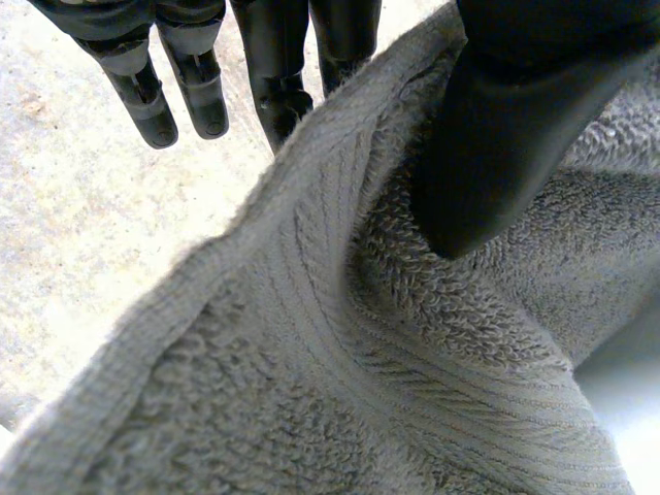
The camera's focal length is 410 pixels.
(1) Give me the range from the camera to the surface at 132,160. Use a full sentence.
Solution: The distance between the camera and the surface at 132,160 comes out to 24.3in.
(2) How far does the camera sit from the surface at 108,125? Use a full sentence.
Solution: In this image, the depth of the surface at 108,125 is roughly 23.7in.
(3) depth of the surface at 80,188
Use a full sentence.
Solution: The z-distance from the camera to the surface at 80,188 is 23.3in.
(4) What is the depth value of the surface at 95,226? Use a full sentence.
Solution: Measured from the camera, the surface at 95,226 is 23.8in away.
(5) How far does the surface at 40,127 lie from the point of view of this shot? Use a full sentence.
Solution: The camera sees the surface at 40,127 at a depth of 22.3in.
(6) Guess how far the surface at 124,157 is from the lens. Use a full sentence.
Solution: Relative to the camera, the surface at 124,157 sits at a depth of 24.1in.
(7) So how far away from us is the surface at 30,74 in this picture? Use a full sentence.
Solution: The surface at 30,74 is at a depth of 22.0in.
